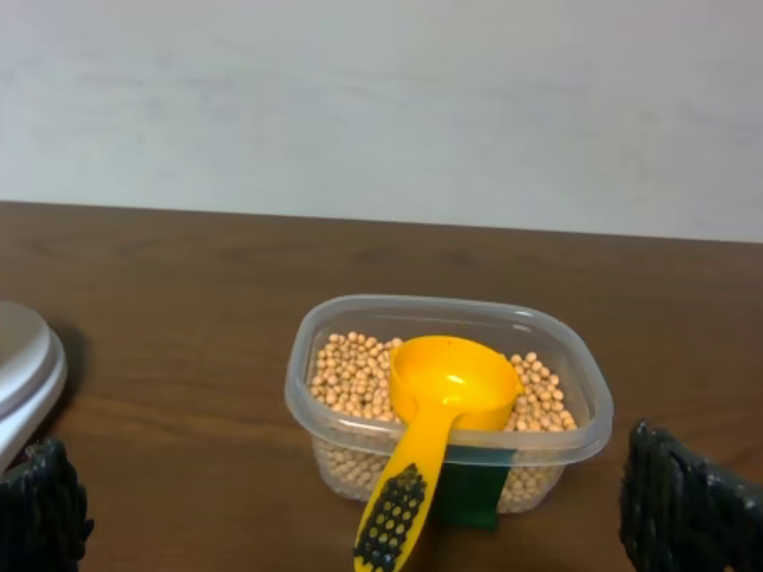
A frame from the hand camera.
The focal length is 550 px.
Tell me the sideways distance I'd have to cover to line up with the yellow scoop near (453, 384). Tell me briefly. -> 60 millimeters to the right to line up with the yellow scoop near (453, 384).
how far forward must the claw go to be level with the yellow scoop near (453, 384)
Tell me briefly. -> Estimated 173 millimeters.
